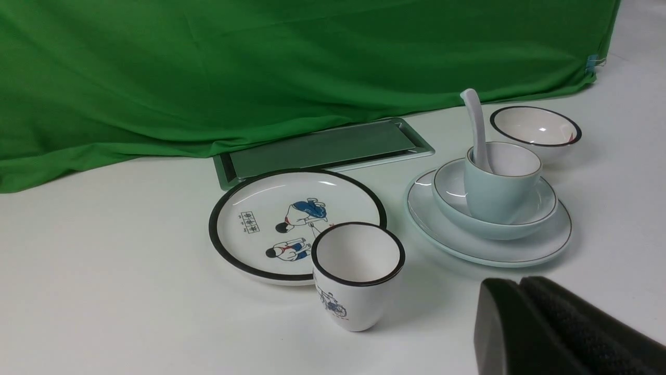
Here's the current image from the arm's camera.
(1) camera to the spot at column 88, row 245 distance pls
Use m. Roughly is fine.
Solution: 0.50 metres.
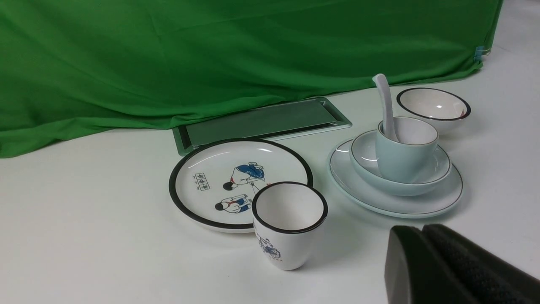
(2) camera to the spot at column 453, row 174 distance pls
Use m. Roughly is fine.
Solution: 0.54 metres.
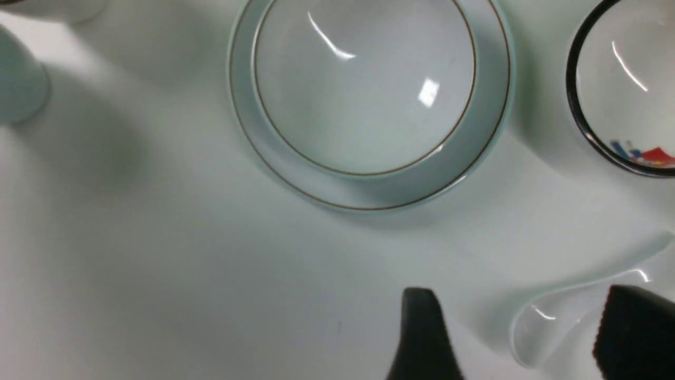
(3) camera to the spot at column 488, row 241 distance pls
Use m. Roughly is fine.
Solution: 0.33 metres.
